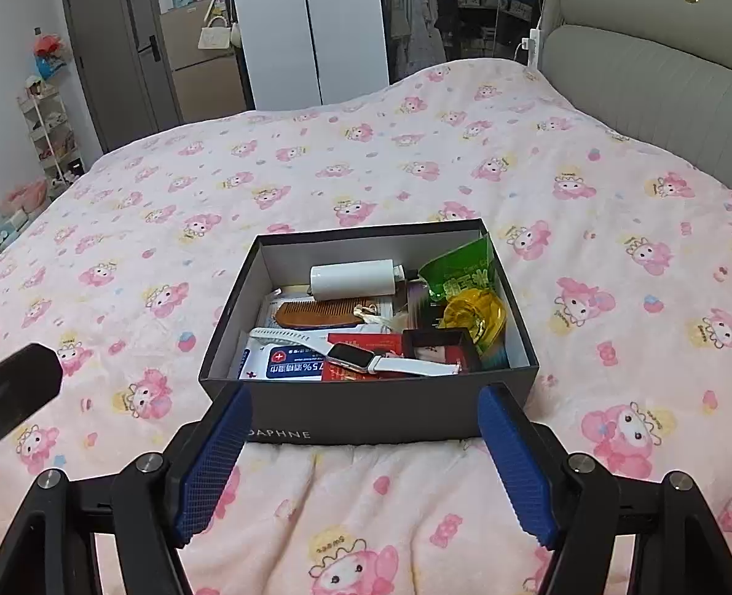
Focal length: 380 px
Answer this for the image: the wooden comb at pixel [318, 315] closer to the camera than the yellow foil wrapper at pixel [477, 318]? Write 1 for yes and 0 for no. 0
As seen in the photo, which lies farther from the camera: the green packet at pixel [459, 271] or the dark open box at pixel [370, 410]? green packet
between the white cylinder at pixel [354, 281] and the white smartwatch at pixel [370, 361] which is further from camera white cylinder
Along the viewing direction, how far away is the spot at pixel [442, 3]? I need it in cm. Digits only. 155.8
Depth of the pink blanket at pixel [646, 247] from the viewer? I need it in cm. Digits only. 43.7
